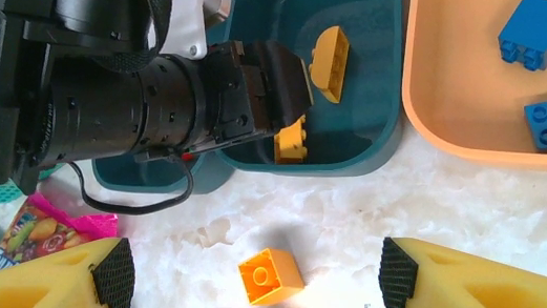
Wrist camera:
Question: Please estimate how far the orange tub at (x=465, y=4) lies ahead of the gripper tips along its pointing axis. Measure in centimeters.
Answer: 28.4

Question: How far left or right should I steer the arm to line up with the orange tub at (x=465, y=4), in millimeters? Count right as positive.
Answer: 181

